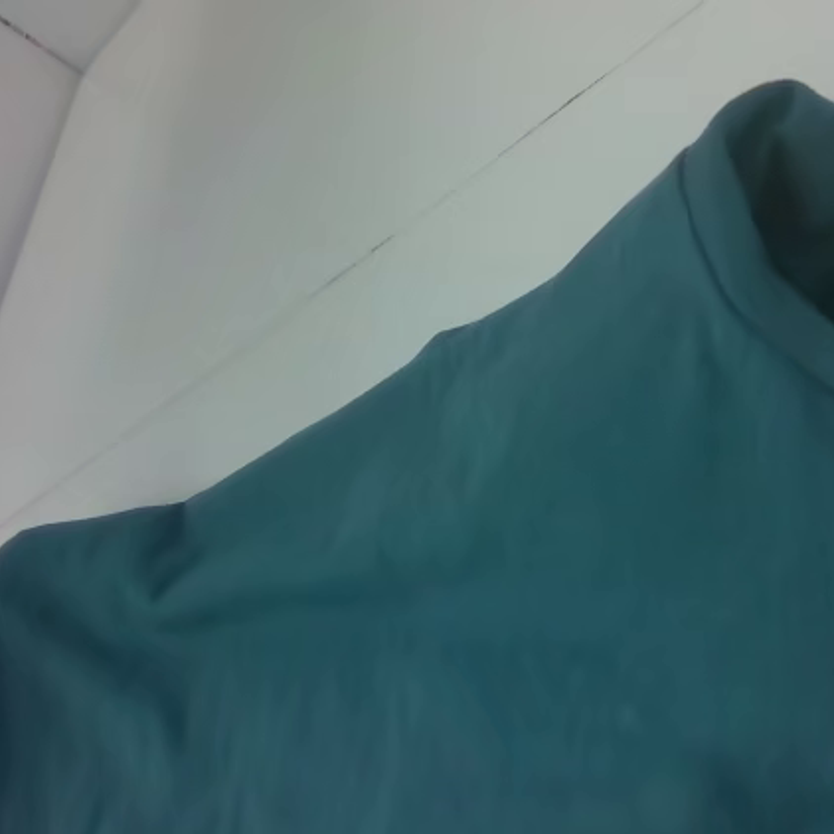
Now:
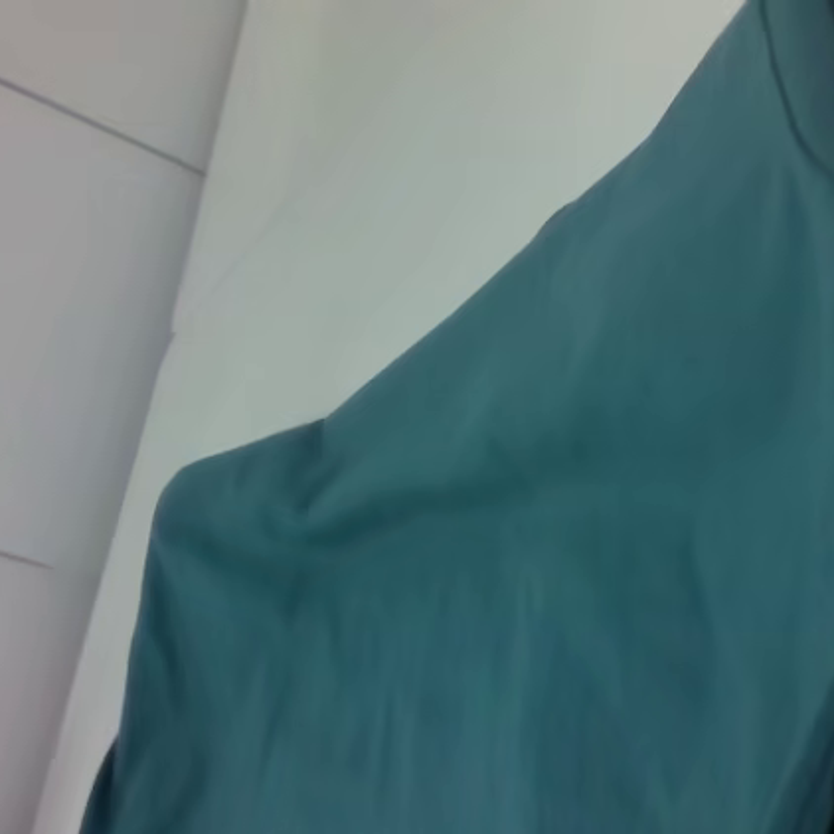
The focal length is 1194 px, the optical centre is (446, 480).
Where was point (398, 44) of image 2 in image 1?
[183, 371]
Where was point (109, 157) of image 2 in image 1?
out of view
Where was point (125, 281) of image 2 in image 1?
out of view
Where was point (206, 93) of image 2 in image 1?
out of view
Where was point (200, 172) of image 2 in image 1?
out of view
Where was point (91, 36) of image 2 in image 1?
out of view
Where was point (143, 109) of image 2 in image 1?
out of view
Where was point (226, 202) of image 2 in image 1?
out of view
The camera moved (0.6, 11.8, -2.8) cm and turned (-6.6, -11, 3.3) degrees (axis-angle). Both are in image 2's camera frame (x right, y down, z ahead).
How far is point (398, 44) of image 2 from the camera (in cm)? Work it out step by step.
In image 1: (183, 371)
Lens distortion: small
Corrected for the turn = (183, 371) rotated by (6.6, 11, -3.3) degrees = (404, 243)
Disparity in y = 243 - 44 = 199 px
Pixels from centre = 243 - 480 = -237 px
Depth = (focal length * move down - pixels from centre * move ahead) / disparity = (1194 * 11.8 - (-237) * (-2.8)) / 199 = (14089.2 - 663.6) / 199 = 13425.6 / 199 = 67.5 cm
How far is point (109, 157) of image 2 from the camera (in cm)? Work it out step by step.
In image 1: out of view, so can't triangulate
Estimated depth: about 108.3 cm
